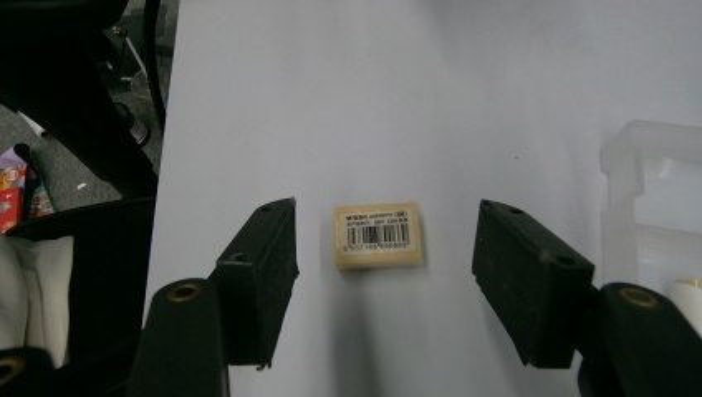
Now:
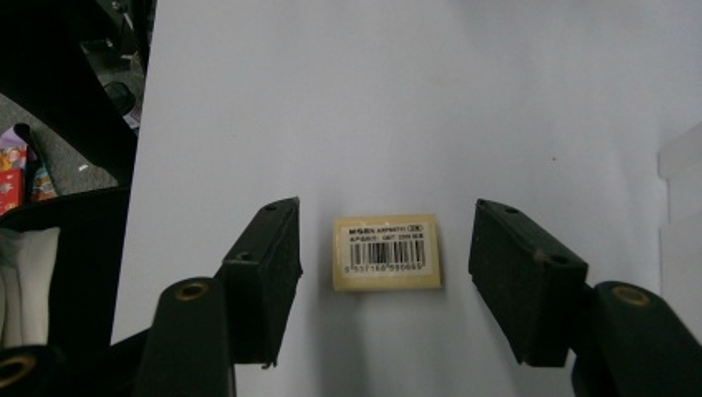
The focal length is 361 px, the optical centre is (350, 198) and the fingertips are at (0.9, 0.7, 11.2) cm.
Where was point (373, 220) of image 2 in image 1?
[365, 208]
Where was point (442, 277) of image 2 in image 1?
[424, 253]
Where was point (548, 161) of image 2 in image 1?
[512, 159]
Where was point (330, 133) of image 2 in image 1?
[328, 139]
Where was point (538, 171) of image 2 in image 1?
[504, 168]
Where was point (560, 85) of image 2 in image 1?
[522, 97]
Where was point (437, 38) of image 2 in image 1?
[419, 58]
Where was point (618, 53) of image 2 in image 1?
[569, 71]
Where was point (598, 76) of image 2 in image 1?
[553, 90]
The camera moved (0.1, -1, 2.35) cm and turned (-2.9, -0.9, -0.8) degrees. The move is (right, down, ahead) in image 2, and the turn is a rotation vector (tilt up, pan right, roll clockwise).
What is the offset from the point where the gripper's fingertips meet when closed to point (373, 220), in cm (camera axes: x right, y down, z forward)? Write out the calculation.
In image 1: (365, 208)
Lens distortion: small
With the camera's turn undone = (365, 208) rotated by (2.9, 0.9, 0.8) degrees = (371, 190)
Shift in y = 190 - 220 = -30 px
Pixels from centre = 190 - 198 = -8 px
Depth = (focal length * move down - pixels from centre * move ahead) / shift = (361 * (-1) - (-8) * 2.35) / (-30) = (-361 - (-18.8)) / (-30) = -342.2 / (-30) = 11.4 cm
Right of the camera = (x - centre x) * depth / focal length = (373 - 350) * 11.4 / 361 = 0.7 cm
Down from the camera = (y - centre y) * depth / focal length = (220 - 198) * 11.4 / 361 = 0.7 cm
Offset = (right, down, depth) - fingertips = (0.7, 0.7, 11.4) - (0.9, 0.7, 11.2) = (-0.2, 0.0, 0.2) cm
Between the fingers? yes
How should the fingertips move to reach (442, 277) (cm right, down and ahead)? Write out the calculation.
In image 1: (424, 253)
Lens distortion: small
With the camera's turn undone = (424, 253) rotated by (2.9, 0.9, 0.8) degrees = (429, 236)
Shift in y = 236 - 277 = -41 px
Pixels from centre = 236 - 198 = 38 px
Depth = (focal length * move down - pixels from centre * move ahead) / shift = (361 * (-1) - 38 * 2.35) / (-41) = (-361 - 89.3) / (-41) = -450.3 / (-41) = 11.0 cm
Right of the camera = (x - centre x) * depth / focal length = (442 - 350) * 11.0 / 361 = 2.8 cm
Down from the camera = (y - centre y) * depth / focal length = (277 - 198) * 11.0 / 361 = 2.4 cm
Offset = (right, down, depth) - fingertips = (2.8, 2.4, 11.0) - (0.9, 0.7, 11.2) = (1.9, 1.7, -0.2) cm
Between the fingers? maybe
